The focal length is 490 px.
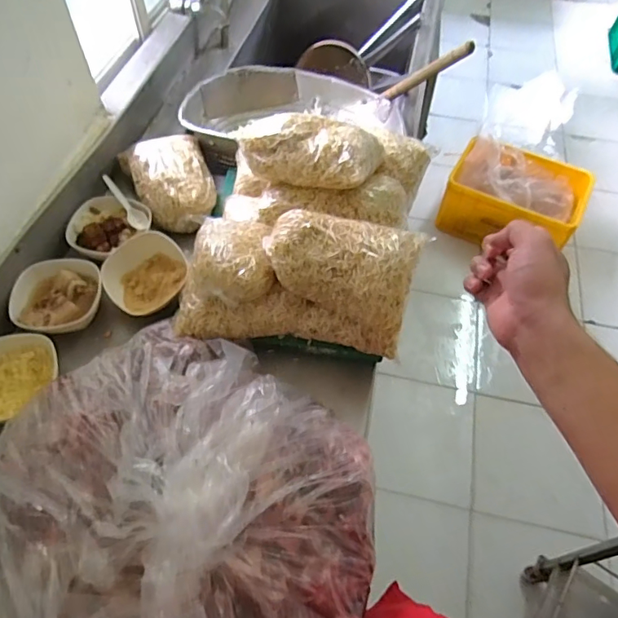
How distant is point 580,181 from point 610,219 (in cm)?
48.8

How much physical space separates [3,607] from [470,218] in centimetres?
189.9

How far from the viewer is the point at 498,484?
1469 millimetres

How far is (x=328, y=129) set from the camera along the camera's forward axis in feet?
2.45

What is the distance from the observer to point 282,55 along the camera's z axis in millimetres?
1657

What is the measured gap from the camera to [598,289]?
1.95 m

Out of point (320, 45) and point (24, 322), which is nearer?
point (24, 322)

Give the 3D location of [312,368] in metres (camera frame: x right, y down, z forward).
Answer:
(0.006, 0.098, 0.805)

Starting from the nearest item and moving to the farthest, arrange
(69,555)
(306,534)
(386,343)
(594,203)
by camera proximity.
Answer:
(69,555), (306,534), (386,343), (594,203)

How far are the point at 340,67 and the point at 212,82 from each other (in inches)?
23.53

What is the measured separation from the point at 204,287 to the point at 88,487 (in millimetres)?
293

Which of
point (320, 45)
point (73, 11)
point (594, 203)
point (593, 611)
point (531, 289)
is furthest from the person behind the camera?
point (594, 203)

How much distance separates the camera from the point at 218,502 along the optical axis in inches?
19.42

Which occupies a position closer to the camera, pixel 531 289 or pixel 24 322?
pixel 531 289

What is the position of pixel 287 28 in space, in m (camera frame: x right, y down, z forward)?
(-0.071, -0.917, 1.617)

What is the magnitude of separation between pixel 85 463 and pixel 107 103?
28.02 inches

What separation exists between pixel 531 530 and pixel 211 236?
125.3cm

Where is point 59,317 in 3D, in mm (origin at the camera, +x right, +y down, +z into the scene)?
(-392, 13, 775)

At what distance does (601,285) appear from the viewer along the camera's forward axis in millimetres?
1949

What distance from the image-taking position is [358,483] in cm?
63.9

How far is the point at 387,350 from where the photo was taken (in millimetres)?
739

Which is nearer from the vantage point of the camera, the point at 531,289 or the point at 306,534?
the point at 531,289

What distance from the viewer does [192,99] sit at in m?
1.12
